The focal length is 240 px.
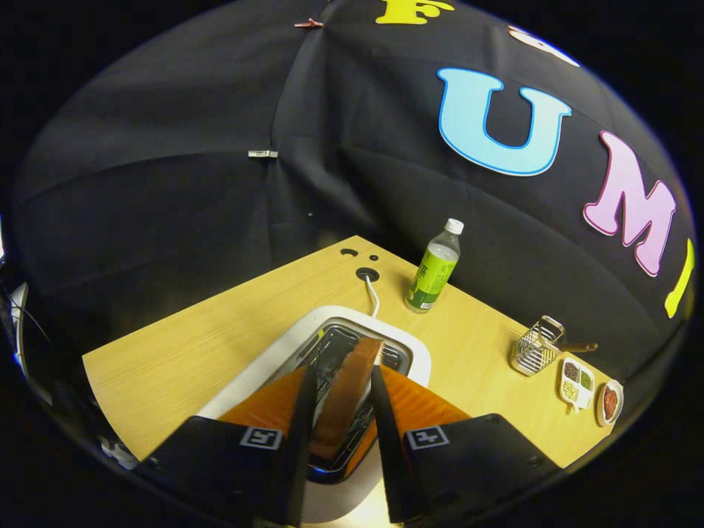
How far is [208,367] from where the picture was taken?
0.884 feet

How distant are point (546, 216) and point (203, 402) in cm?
76.3

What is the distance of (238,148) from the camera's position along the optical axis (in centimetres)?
59.6

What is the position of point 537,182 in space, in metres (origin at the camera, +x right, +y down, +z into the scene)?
(0.430, -0.223, 0.401)

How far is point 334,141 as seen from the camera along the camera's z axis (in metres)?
0.673

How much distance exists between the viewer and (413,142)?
54.4 cm

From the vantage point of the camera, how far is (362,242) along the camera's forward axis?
736 mm

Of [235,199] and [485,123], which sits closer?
[485,123]

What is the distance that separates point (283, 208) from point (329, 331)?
71.8 centimetres

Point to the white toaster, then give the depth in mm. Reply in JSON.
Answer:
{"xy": [412, 356], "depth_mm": 179}

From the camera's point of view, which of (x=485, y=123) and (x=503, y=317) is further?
(x=503, y=317)

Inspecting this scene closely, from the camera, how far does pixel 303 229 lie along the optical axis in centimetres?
86.7

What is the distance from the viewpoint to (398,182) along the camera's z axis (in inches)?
24.51

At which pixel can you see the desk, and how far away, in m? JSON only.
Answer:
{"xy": [181, 352], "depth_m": 0.275}

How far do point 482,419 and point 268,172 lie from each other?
860 millimetres

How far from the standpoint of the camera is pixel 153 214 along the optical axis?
48.0 cm

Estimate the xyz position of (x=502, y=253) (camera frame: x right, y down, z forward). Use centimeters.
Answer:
(38.2, -3.5, 52.5)

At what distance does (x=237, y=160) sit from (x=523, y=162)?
781mm

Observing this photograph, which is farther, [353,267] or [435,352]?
[353,267]
